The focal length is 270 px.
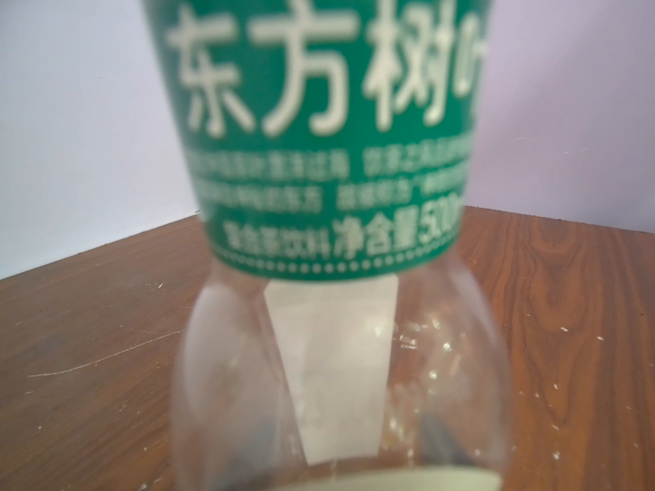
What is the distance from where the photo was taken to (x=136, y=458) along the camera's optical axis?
0.155m

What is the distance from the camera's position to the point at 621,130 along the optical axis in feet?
1.261

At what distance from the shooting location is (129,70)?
0.464m

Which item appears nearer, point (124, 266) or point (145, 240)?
point (124, 266)

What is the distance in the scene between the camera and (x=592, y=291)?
0.242 m

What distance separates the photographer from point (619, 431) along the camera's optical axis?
5.46 inches

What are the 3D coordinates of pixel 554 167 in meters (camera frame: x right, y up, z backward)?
(0.373, 0.120, -0.441)

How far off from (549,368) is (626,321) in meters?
0.098

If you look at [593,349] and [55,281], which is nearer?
[593,349]

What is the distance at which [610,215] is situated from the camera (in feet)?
1.377

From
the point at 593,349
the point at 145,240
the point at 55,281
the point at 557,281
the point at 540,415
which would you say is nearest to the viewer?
the point at 540,415

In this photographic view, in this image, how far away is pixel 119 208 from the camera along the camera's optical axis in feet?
1.590

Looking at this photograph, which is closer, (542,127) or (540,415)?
(540,415)

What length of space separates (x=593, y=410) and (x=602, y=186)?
1.378 ft

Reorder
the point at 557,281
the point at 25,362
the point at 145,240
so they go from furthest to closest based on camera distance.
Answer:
the point at 145,240, the point at 557,281, the point at 25,362

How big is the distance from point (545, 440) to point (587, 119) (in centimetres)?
46.5

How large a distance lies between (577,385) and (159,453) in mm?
261

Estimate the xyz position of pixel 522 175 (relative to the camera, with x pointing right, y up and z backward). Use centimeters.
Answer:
(34.1, 11.3, -46.9)

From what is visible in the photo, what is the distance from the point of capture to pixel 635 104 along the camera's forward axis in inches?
14.53

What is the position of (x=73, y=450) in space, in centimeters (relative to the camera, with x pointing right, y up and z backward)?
(-14.8, -11.2, -16.2)

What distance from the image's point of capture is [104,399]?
190 mm

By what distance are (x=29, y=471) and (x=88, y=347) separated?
9.6 centimetres

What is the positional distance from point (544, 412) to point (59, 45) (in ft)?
2.104
